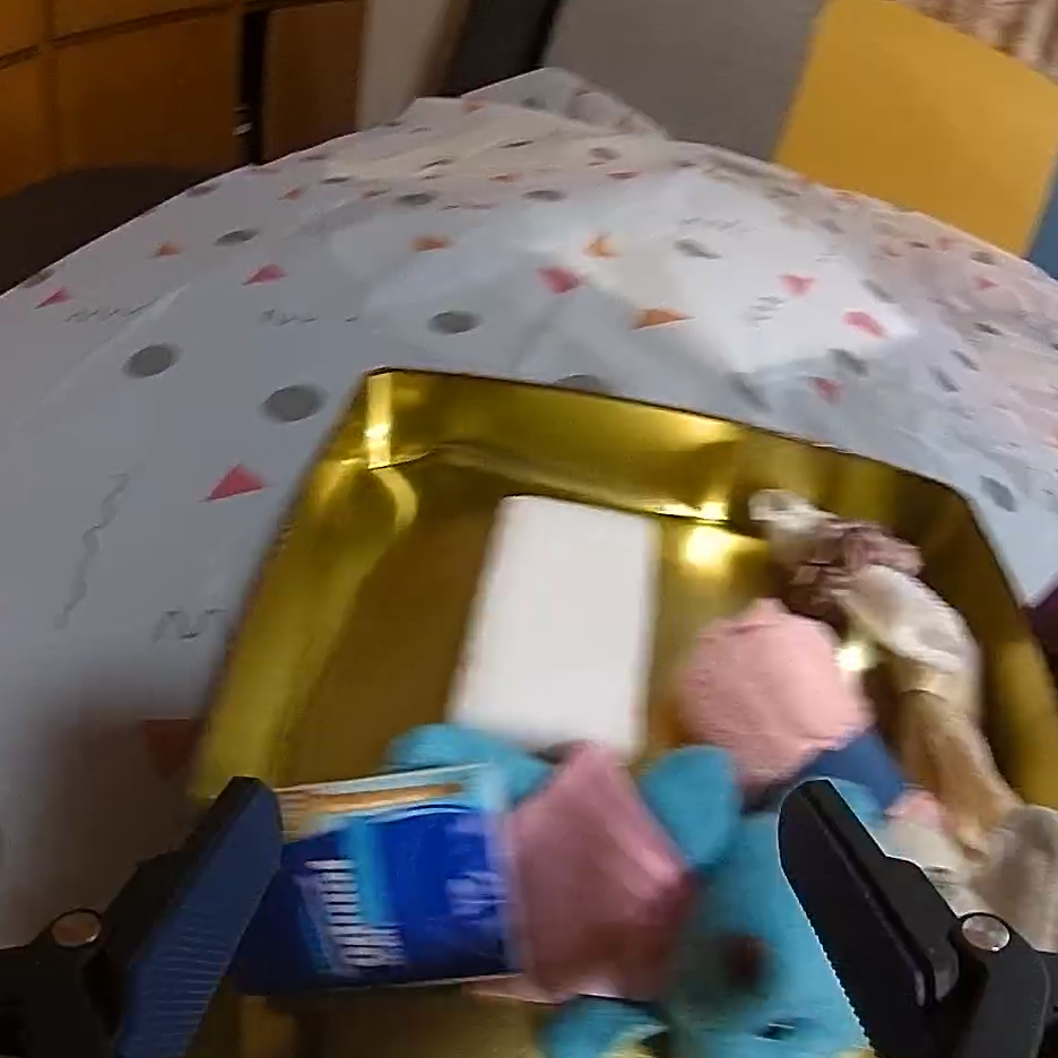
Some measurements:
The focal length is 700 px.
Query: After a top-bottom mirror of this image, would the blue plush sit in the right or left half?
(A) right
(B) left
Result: A
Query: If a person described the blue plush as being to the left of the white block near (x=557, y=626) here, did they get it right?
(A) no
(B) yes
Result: A
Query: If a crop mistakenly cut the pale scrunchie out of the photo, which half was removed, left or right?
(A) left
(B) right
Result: B
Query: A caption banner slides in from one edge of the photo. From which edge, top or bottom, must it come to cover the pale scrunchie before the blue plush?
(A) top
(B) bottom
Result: A
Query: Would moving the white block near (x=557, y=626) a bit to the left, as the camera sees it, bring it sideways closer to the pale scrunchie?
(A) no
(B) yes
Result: A
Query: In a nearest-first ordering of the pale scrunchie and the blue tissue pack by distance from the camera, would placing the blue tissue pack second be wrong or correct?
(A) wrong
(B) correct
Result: A
